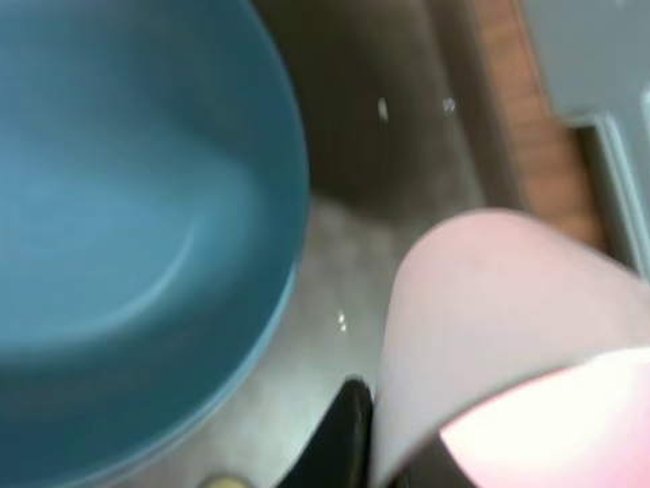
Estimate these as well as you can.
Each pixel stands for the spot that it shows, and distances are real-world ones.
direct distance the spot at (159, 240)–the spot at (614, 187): 207 mm
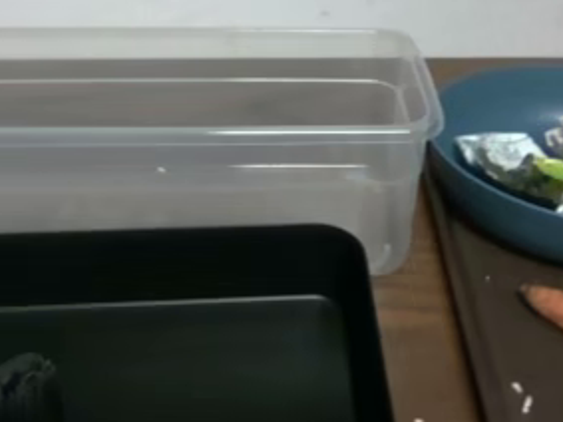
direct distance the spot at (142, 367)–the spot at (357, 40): 225 mm
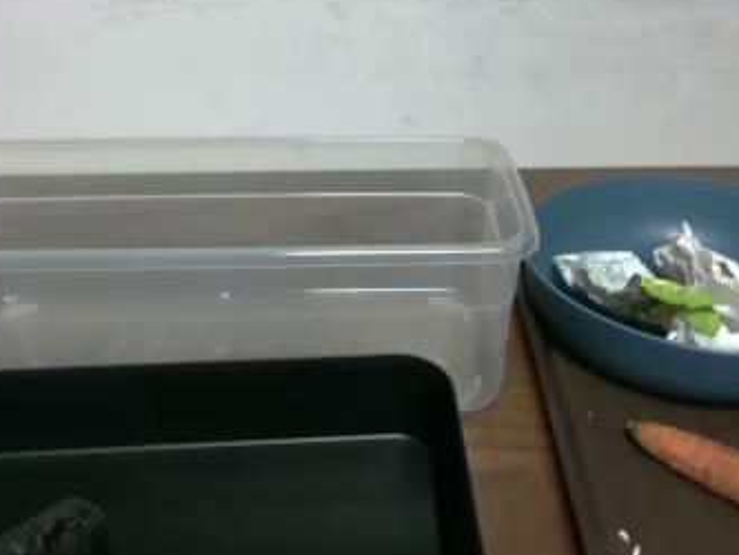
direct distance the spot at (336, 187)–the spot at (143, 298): 145 mm
